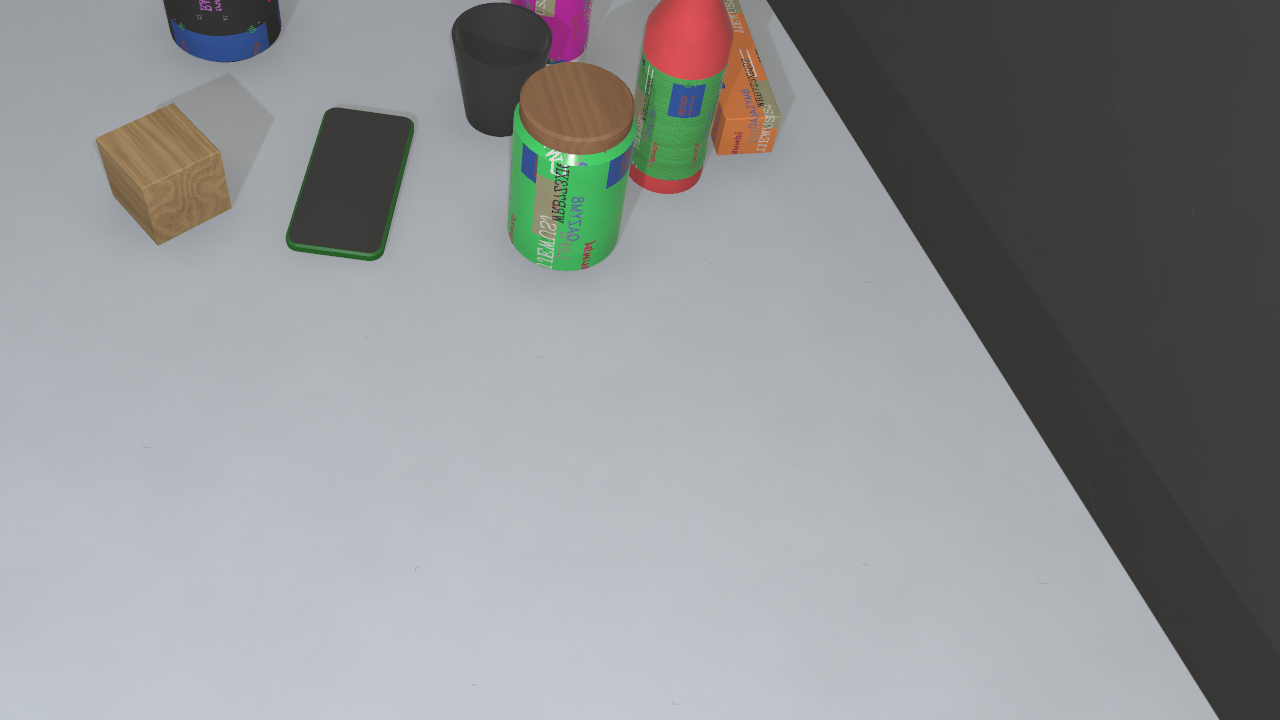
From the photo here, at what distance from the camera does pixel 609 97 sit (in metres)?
0.82

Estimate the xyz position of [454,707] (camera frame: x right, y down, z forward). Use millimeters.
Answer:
(-104, 195, 705)

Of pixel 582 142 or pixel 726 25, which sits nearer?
pixel 582 142

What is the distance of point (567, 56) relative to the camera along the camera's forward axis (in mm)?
1001

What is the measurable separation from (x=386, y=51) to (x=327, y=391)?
0.33 meters

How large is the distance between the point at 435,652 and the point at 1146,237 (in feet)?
2.14

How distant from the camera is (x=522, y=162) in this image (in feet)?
2.71

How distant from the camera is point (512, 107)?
3.084ft

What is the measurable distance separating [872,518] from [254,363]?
1.362 feet

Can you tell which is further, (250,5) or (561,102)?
(250,5)

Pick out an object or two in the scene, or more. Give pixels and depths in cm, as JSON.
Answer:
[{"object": "jar", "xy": [570, 165], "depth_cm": 80.6}, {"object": "cube", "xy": [165, 173], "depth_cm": 83.0}]

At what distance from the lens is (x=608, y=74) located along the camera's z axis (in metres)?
0.83

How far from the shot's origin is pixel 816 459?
0.83 meters

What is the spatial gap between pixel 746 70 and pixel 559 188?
0.802 ft

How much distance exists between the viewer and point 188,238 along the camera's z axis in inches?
34.41

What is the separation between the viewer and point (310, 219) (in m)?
0.89

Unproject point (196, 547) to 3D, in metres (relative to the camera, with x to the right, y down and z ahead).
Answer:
(-0.262, 0.111, 0.742)

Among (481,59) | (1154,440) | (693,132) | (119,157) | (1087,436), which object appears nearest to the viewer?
(119,157)
